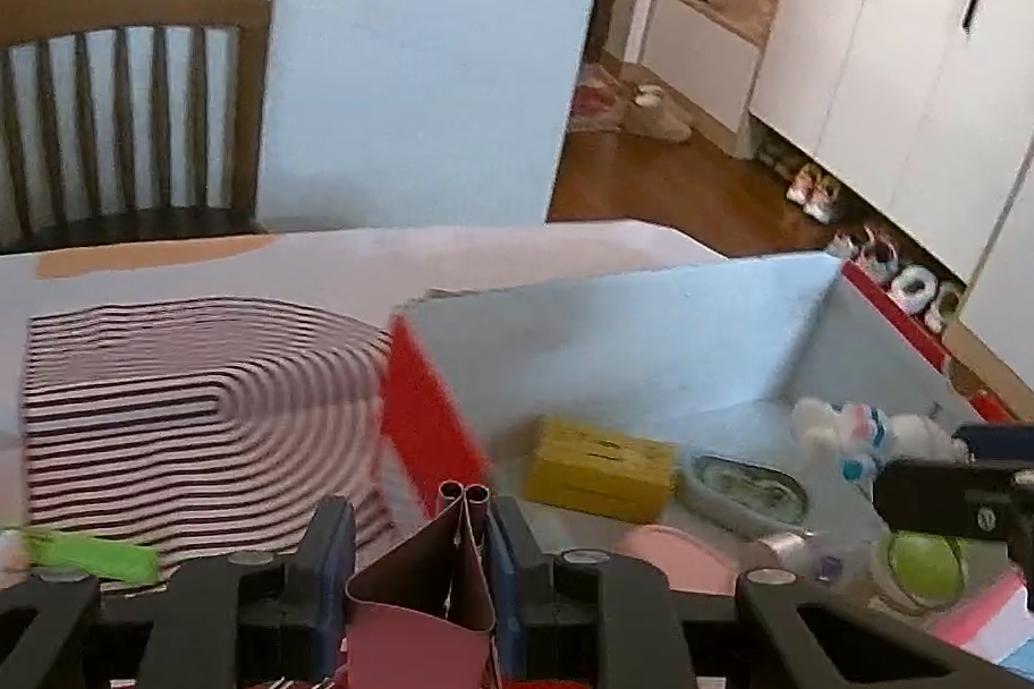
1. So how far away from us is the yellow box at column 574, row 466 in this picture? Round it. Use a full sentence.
The estimated depth of the yellow box at column 574, row 466 from the camera is 41 cm.
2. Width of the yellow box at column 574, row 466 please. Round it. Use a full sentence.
A grasp on the yellow box at column 574, row 466 requires a jaw opening of about 4 cm.
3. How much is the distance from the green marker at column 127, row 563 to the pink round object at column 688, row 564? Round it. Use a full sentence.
The Euclidean distance from the green marker at column 127, row 563 to the pink round object at column 688, row 564 measures 26 cm.
